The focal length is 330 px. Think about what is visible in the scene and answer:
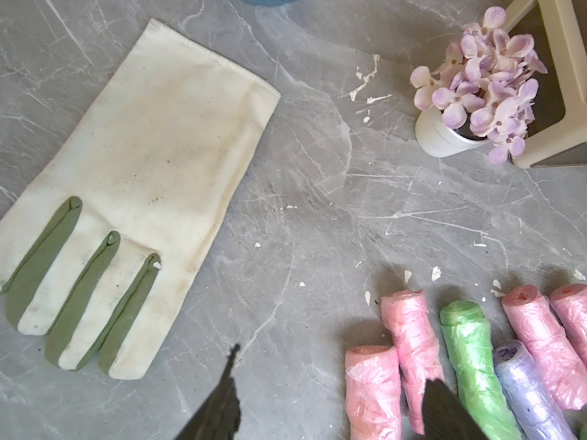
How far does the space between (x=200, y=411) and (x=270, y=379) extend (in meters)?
0.20

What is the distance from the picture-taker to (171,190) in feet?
0.91

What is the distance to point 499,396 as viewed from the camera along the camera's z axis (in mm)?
258

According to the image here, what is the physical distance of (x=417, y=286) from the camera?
11.79 inches

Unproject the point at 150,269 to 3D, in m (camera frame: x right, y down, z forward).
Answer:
(-0.106, 0.035, 0.266)

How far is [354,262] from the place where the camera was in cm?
29.7

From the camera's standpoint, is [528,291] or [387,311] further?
[528,291]

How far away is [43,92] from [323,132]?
0.23 metres

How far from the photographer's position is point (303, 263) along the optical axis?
0.956ft

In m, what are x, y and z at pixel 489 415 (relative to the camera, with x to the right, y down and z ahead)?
(0.156, 0.144, 0.251)

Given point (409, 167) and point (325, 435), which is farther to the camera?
point (409, 167)

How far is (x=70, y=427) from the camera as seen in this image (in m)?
0.25

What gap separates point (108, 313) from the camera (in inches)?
10.10

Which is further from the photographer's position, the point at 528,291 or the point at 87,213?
the point at 528,291

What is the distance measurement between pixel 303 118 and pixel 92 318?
0.23 m

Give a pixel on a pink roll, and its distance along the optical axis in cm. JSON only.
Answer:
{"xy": [374, 420], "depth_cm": 24.6}

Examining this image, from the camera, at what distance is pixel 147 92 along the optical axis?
0.968 ft

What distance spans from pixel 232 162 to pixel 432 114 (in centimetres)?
17.8
